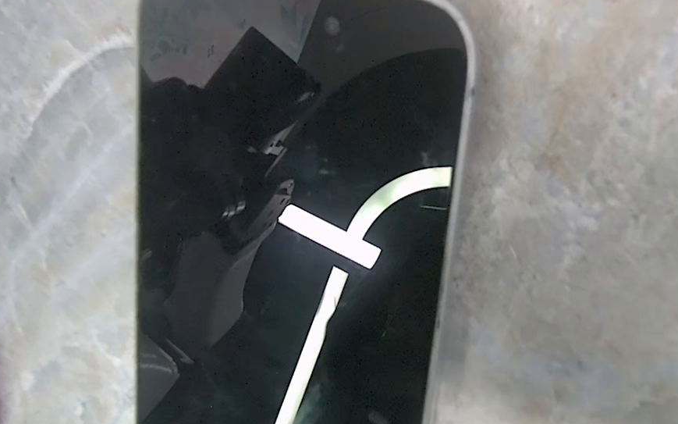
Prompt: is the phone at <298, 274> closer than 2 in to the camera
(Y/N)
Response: N.

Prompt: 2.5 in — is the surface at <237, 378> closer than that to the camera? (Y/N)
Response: N.

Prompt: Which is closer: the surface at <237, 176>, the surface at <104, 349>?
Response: The surface at <237, 176> is in front.

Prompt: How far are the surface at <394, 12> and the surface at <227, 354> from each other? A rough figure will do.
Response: Straight line: 3 in.

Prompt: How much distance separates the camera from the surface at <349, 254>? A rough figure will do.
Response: Its depth is about 4 in.

